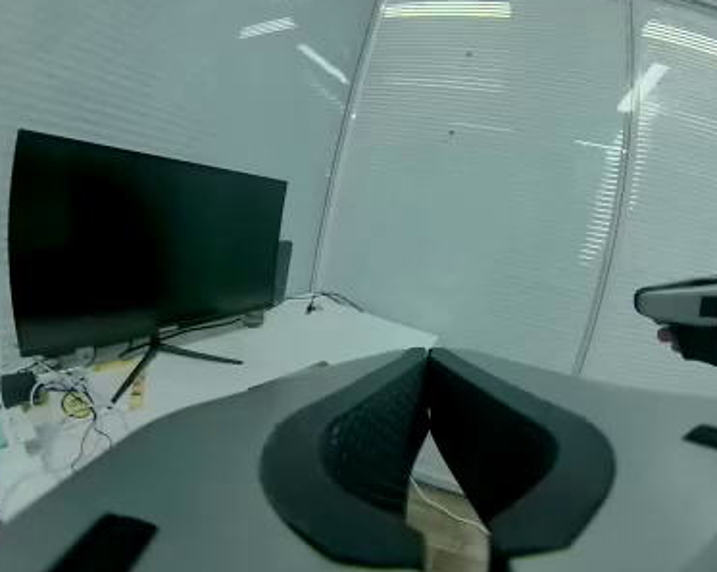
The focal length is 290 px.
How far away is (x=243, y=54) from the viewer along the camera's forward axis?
0.642m

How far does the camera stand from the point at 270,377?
28.52 inches

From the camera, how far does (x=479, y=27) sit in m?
0.777

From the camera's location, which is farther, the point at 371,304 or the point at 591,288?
the point at 371,304

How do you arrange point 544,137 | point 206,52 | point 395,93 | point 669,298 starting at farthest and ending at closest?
1. point 395,93
2. point 544,137
3. point 206,52
4. point 669,298

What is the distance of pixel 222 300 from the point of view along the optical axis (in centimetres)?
70.9

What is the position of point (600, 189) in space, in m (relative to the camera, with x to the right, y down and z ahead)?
(0.809, -0.290, 0.720)

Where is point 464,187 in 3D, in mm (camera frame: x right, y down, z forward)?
(377, -351, 955)

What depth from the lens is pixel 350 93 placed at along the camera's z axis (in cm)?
108.2

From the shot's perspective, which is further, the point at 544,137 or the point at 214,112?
the point at 544,137

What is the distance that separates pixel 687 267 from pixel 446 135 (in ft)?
3.393

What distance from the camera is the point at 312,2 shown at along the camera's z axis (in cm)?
70.9

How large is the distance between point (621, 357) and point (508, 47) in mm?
1272

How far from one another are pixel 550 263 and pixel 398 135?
0.767 meters

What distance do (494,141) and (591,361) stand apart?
2.936 ft

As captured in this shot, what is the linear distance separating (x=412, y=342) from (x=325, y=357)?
0.319m

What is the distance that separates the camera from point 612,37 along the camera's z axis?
0.536 metres

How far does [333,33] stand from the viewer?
85.5cm

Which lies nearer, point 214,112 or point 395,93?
point 214,112

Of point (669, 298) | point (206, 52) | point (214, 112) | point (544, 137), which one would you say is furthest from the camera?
point (544, 137)

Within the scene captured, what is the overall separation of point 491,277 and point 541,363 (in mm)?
379

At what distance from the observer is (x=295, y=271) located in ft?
3.970

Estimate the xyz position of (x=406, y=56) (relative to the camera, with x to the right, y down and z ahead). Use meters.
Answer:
(0.160, -0.947, 0.952)
